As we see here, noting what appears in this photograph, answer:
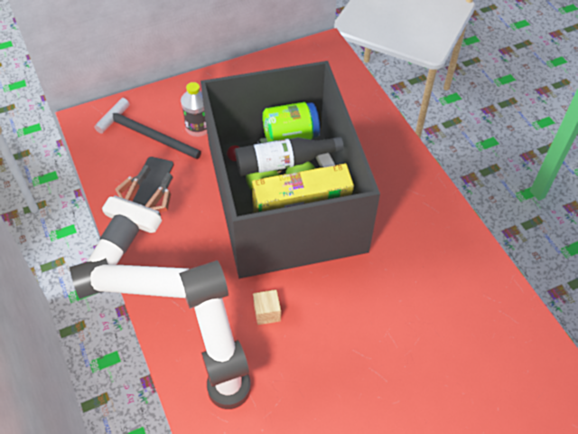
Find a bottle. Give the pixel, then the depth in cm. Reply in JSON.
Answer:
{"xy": [193, 110], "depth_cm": 171.2}

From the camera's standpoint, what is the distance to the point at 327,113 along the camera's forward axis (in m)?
1.702

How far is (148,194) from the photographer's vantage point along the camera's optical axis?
65.65 inches

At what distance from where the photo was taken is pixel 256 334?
146.8 cm

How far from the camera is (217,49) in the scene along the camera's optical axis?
1.947 m

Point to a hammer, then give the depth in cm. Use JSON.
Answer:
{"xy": [143, 129], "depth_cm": 176.7}

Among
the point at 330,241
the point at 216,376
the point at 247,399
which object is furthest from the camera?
the point at 330,241

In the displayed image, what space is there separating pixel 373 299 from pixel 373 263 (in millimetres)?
92

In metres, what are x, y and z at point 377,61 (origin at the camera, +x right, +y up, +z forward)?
(0.401, 0.698, 3.169)

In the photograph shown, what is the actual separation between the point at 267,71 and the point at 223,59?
415 millimetres

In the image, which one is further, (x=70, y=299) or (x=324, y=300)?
(x=70, y=299)

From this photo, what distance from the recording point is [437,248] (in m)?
1.596

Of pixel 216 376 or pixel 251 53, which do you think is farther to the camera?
pixel 251 53

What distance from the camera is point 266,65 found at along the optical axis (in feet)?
6.366

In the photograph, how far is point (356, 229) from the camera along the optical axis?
4.899ft

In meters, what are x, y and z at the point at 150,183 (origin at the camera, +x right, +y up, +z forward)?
(-0.333, 0.081, 1.688)

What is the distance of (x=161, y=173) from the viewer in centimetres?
170.6

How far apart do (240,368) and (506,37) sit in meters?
2.536

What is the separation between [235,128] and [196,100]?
116mm
